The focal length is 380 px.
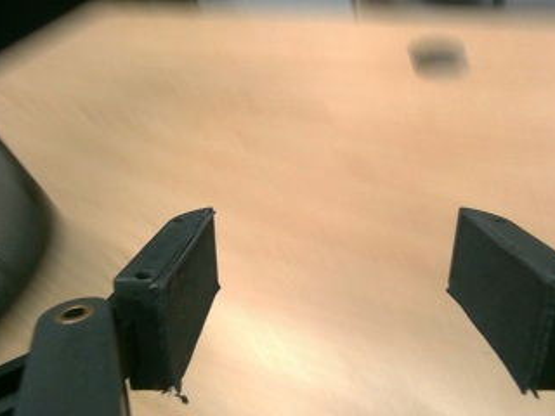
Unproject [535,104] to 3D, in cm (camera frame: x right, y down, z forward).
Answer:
(19.7, -7.9, 27.4)

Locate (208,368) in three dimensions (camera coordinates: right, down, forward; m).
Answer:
(-0.035, 0.083, 0.197)

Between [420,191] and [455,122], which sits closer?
[420,191]

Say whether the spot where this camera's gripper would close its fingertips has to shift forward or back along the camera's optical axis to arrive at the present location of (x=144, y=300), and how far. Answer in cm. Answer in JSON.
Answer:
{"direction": "back", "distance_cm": 4.3}

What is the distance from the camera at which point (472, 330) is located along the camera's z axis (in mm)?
178

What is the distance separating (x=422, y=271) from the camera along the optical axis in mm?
205

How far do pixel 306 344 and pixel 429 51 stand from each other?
30.6 centimetres

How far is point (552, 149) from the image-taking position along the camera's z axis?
24.2cm

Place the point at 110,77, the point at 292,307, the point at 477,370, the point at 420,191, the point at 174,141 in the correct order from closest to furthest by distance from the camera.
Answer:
the point at 477,370 → the point at 292,307 → the point at 420,191 → the point at 174,141 → the point at 110,77

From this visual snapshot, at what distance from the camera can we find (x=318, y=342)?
19.2 cm

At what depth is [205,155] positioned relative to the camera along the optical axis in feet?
1.039

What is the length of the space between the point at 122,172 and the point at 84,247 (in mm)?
76

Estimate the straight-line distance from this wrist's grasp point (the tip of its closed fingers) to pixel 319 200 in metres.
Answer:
0.144

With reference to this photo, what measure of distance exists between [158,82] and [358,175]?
273 millimetres

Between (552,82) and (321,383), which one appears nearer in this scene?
(321,383)

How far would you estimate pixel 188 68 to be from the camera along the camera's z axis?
0.434 metres

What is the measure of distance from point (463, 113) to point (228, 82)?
0.758 feet

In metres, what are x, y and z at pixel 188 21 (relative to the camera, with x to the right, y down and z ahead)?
(-0.123, -0.259, 0.531)

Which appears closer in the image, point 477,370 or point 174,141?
point 477,370

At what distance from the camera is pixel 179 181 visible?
0.991 feet

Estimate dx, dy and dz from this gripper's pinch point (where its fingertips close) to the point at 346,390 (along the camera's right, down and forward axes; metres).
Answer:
(0.016, 0.079, 0.063)

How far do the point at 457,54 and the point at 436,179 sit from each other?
0.169 metres

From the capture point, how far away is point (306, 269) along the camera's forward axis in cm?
22.2

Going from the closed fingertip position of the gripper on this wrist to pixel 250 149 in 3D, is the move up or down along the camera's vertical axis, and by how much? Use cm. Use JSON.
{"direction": "up", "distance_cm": 5.4}

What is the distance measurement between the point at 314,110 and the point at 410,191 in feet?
0.413

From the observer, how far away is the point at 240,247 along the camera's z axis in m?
0.245

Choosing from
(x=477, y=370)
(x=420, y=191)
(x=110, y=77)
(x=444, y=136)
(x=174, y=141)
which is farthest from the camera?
(x=110, y=77)
